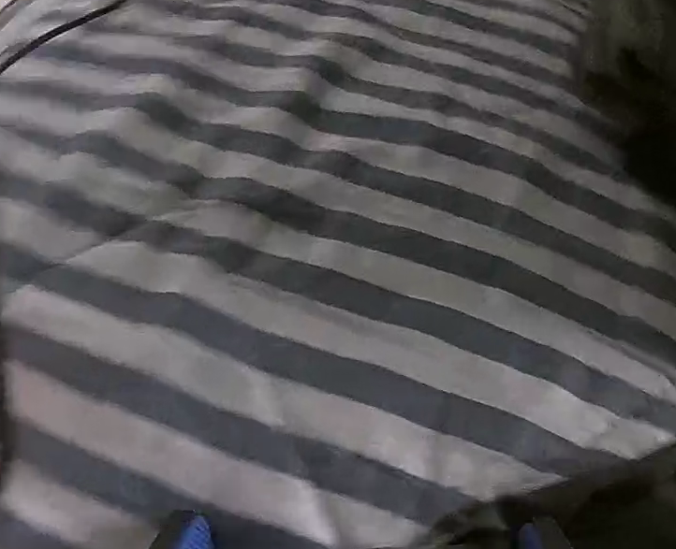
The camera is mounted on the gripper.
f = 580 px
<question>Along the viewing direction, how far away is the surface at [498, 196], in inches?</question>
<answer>6.9</answer>
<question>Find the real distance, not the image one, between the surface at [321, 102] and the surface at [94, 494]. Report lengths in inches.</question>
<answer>5.6</answer>
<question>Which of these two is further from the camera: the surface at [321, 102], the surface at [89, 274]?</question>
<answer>surface at [321, 102]</answer>
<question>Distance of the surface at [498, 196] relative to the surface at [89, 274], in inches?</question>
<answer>4.9</answer>
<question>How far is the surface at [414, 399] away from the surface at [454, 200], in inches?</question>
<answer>2.6</answer>
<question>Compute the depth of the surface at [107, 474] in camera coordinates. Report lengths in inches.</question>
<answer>4.8</answer>
